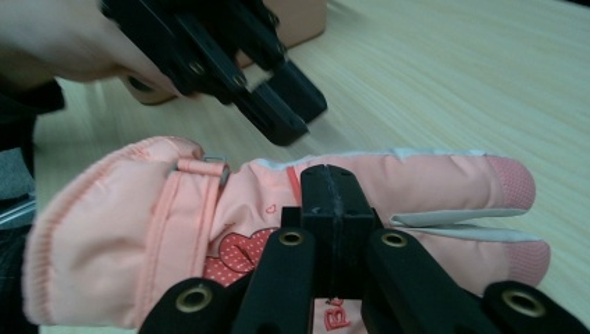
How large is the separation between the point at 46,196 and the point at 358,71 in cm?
31.9

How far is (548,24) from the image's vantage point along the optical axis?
33.9 cm

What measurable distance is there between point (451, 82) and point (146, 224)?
0.982 ft

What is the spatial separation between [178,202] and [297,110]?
11.3 centimetres

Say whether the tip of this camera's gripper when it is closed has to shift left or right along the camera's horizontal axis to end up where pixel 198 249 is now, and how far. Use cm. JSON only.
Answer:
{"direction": "left", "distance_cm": 3.9}

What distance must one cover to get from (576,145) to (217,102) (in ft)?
1.035

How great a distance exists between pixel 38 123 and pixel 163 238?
354 mm

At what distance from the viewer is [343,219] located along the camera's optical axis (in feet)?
0.239

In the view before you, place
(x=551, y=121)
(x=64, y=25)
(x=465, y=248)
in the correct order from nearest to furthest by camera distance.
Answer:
(x=465, y=248) < (x=64, y=25) < (x=551, y=121)

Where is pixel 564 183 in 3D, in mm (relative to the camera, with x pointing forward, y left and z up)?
(213, -192, -12)

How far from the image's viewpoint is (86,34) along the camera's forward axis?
0.569 feet

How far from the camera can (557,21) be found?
33.9 centimetres

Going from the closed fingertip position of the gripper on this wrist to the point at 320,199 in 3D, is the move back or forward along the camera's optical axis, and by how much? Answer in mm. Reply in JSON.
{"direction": "back", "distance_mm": 31}

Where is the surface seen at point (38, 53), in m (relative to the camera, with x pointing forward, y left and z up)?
(0.187, 0.160, 0.071)

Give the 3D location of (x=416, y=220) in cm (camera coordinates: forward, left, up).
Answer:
(10.0, -4.0, -1.8)

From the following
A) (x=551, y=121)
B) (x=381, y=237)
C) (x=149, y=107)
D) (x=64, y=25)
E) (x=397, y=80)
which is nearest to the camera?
(x=381, y=237)

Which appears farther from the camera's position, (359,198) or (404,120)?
(404,120)

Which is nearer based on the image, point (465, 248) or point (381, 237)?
point (381, 237)

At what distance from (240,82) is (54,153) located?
25.6 cm

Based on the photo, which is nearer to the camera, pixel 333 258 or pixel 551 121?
pixel 333 258

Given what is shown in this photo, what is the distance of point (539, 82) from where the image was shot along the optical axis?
281 millimetres

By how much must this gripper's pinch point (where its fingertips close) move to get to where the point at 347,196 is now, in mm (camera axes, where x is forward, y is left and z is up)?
(-30, -6, -2)

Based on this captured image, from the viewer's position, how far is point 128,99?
0.345 metres

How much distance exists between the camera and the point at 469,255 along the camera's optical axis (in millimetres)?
93

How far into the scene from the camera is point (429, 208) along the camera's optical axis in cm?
10.2

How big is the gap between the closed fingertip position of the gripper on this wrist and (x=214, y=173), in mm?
40

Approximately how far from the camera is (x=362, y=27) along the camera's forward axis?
0.382 meters
